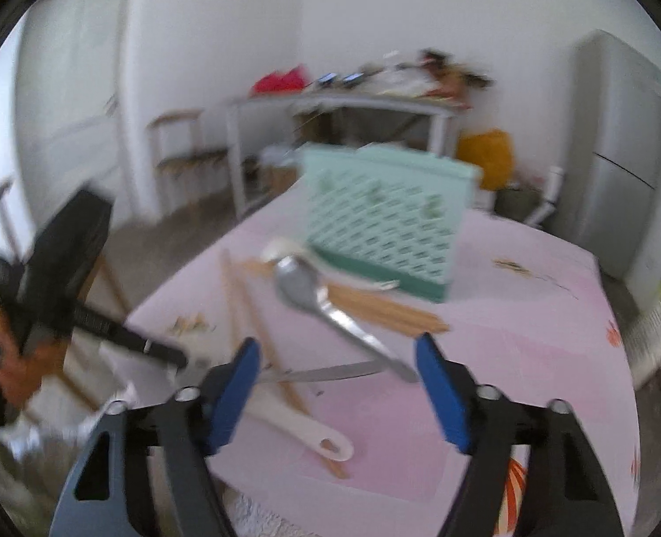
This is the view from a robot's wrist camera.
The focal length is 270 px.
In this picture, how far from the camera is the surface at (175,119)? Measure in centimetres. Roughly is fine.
Approximately 139 centimetres

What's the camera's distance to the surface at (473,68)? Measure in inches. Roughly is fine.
Approximately 51 inches

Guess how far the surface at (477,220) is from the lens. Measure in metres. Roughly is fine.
Approximately 0.47 metres

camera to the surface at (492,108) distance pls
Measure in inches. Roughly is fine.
Approximately 59 inches

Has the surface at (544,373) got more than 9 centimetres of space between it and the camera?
Yes

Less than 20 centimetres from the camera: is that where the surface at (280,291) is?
No

